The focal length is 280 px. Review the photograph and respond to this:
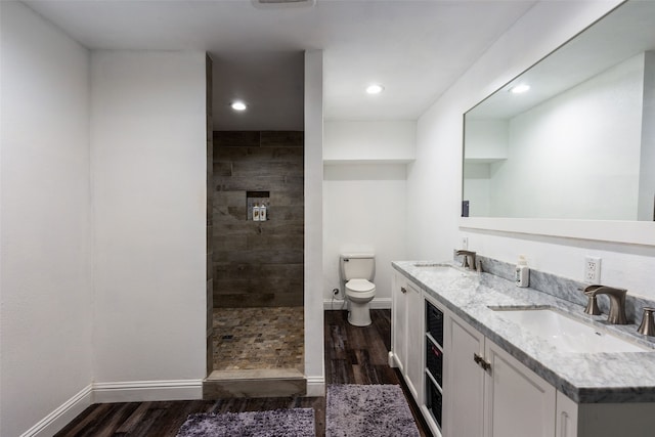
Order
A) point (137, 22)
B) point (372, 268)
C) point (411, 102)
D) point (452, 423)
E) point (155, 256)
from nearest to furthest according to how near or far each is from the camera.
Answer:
point (452, 423)
point (137, 22)
point (155, 256)
point (411, 102)
point (372, 268)

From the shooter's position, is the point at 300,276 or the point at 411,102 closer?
the point at 411,102

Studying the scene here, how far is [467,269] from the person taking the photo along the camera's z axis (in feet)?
6.89

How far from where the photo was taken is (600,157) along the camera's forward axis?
120 centimetres

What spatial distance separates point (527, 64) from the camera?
1.58 metres

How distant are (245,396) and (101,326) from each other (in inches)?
43.5

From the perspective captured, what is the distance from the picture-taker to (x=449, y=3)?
1.51 metres

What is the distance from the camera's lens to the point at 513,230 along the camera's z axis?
172 cm

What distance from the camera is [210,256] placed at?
2023 mm

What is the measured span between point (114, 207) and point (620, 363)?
262cm

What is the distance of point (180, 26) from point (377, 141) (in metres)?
2.33

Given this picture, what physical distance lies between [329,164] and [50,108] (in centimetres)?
262

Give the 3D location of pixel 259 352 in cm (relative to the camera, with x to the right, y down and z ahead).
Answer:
(-61, 121, 252)

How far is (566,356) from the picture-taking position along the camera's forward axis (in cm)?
83

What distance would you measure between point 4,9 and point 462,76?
2.88 metres

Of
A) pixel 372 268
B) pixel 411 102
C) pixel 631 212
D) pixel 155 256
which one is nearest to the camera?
pixel 631 212

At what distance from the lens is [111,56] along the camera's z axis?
193cm

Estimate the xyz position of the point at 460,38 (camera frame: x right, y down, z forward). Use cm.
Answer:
(86, -117, 181)

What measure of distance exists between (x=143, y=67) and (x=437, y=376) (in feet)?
8.96

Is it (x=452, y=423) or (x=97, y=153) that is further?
(x=97, y=153)

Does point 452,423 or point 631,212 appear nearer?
point 631,212

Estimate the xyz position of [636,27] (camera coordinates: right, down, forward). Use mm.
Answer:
(1174, -728, 1065)

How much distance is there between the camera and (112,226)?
1.94 m
